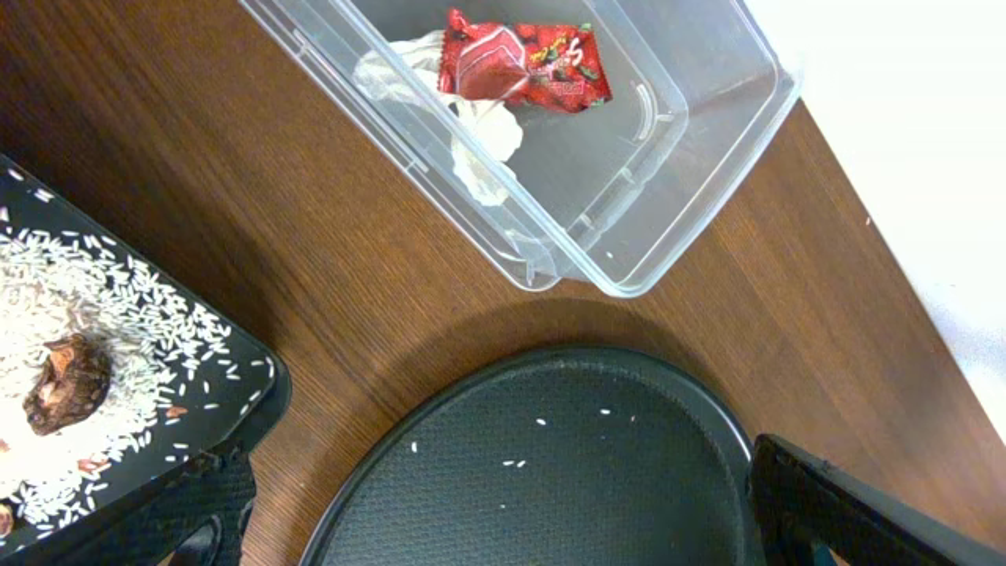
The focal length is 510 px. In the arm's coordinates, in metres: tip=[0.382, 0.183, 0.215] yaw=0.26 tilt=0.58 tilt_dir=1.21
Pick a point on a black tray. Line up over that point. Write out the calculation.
Black tray: pixel (217, 453)
Going straight down, the gripper lands at: (369, 341)
Error right in the image ~ -0.048 m
Error up in the image ~ 0.005 m (as if seen from straight overhead; perspective puts the point's pixel below the landing spot)
Image right, in the arm's axes = (cos(yaw), sin(yaw)) = (cos(0.26), sin(0.26)) = (0.966, 0.257)
Image up, in the arm's axes = (-sin(yaw), cos(yaw)) = (-0.257, 0.966)
Move = error right * image right + error up * image up = -0.048 * (0.966, 0.257) + 0.005 * (-0.257, 0.966) = (-0.048, -0.008) m
Target = tip + move = (0.382, 0.183) + (-0.048, -0.008) = (0.334, 0.175) m
Distance to move = sqrt((-0.048)**2 + (-0.008)**2) = 0.049 m
Already lined up (within 0.02 m)? 0.049 >= 0.02, so no
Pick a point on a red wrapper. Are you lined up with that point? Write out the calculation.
Red wrapper: pixel (525, 63)
Going straight down, the gripper lands at: (369, 341)
Error right in the image ~ 0.085 m
Error up in the image ~ 0.169 m
Image right, in the arm's axes = (cos(yaw), sin(yaw)) = (cos(0.26), sin(0.26)) = (0.966, 0.257)
Image up, in the arm's axes = (-sin(yaw), cos(yaw)) = (-0.257, 0.966)
Move = error right * image right + error up * image up = 0.085 * (0.966, 0.257) + 0.169 * (-0.257, 0.966) = (0.039, 0.185) m
Target = tip + move = (0.382, 0.183) + (0.039, 0.185) = (0.421, 0.368) m
Distance to move = sqrt(0.039**2 + 0.185**2) = 0.189 m
Lined up (within 0.02 m)? 0.189 >= 0.02, so no
